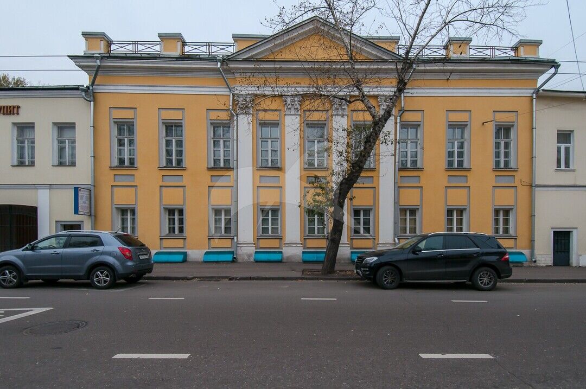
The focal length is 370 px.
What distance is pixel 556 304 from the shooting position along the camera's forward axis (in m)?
8.51

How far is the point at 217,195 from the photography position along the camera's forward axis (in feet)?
53.0

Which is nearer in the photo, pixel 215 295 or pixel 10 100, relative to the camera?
pixel 215 295

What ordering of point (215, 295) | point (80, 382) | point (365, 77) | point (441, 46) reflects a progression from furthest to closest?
1. point (441, 46)
2. point (365, 77)
3. point (215, 295)
4. point (80, 382)

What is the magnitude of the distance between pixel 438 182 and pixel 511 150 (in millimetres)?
3582

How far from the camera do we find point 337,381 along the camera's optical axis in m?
4.25

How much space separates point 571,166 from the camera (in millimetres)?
16172

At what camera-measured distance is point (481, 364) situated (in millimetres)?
4805

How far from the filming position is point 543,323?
682 cm

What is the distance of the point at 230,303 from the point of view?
839cm

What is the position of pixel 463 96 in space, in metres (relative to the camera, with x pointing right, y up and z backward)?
(7.42, 4.29, -16.05)

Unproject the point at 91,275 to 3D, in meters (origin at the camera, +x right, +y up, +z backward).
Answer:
(-5.61, -2.26, -10.23)

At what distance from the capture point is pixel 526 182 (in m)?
16.0

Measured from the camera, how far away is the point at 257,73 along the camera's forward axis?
51.6ft

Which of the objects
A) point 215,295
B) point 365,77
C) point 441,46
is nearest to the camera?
point 215,295

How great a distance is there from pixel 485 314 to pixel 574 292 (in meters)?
4.85

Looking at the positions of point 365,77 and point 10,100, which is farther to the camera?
point 10,100

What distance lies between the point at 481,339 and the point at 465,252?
4938 millimetres

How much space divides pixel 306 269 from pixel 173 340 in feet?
27.6

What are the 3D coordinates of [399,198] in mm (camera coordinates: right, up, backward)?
(4658, -166, -16062)

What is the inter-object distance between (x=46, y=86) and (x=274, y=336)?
1574 centimetres

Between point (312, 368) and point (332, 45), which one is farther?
point (332, 45)

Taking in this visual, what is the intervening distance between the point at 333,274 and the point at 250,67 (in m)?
9.28
